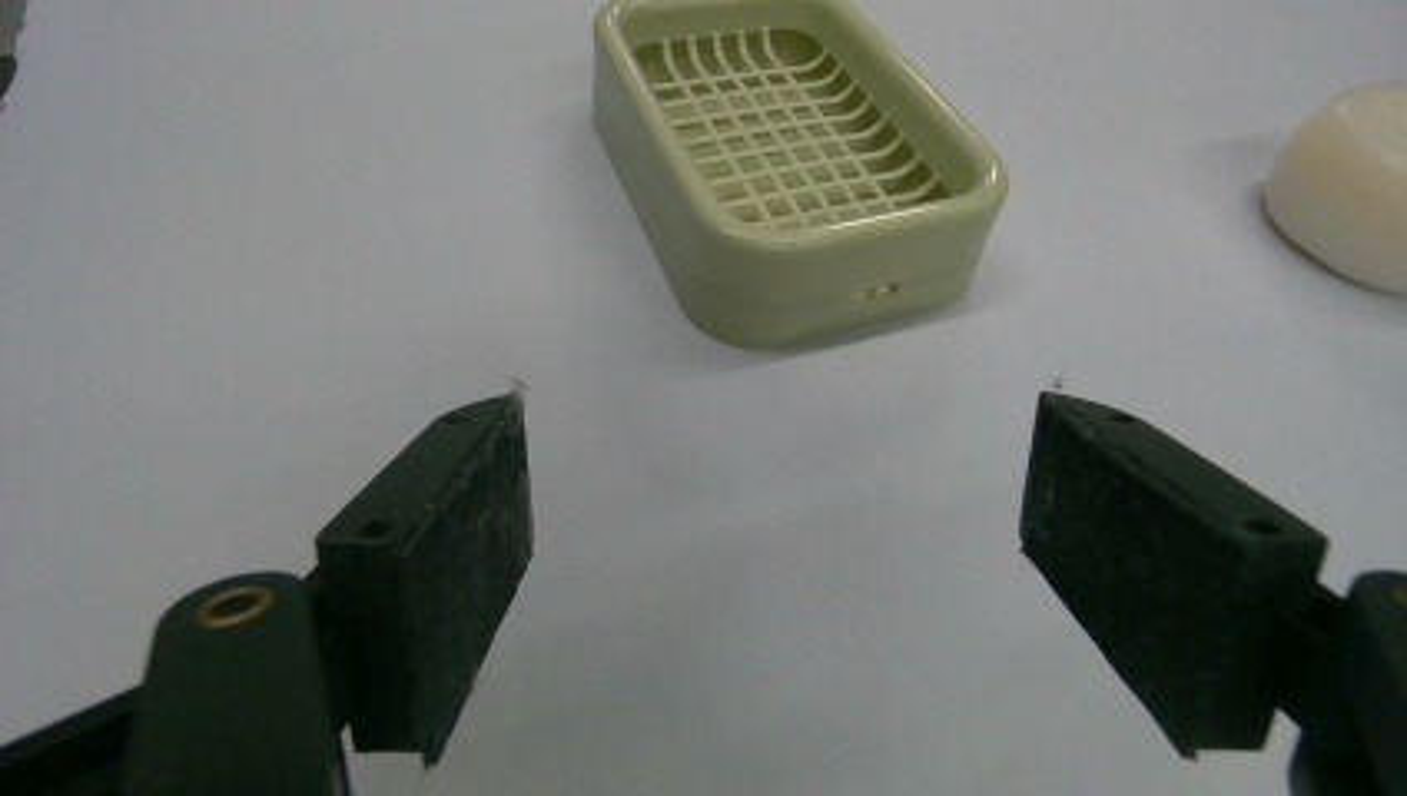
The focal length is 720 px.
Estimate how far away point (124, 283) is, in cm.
17.9
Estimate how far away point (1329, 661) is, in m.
0.062
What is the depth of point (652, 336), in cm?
18.2
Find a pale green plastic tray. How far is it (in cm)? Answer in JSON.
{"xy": [814, 180], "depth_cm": 20.5}
